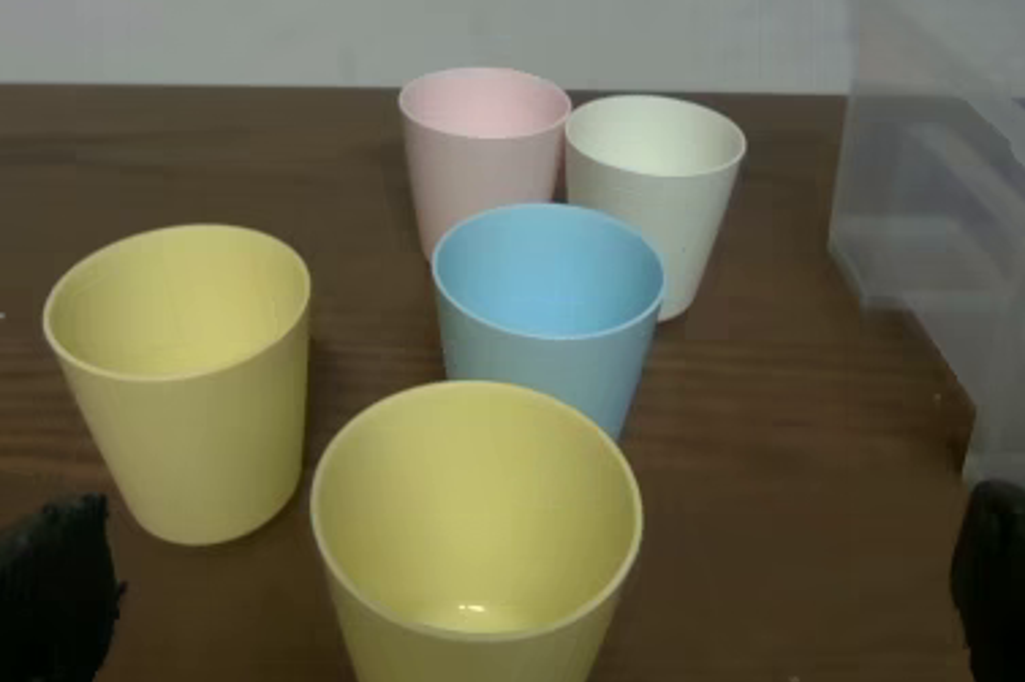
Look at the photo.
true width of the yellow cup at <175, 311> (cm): 6.6
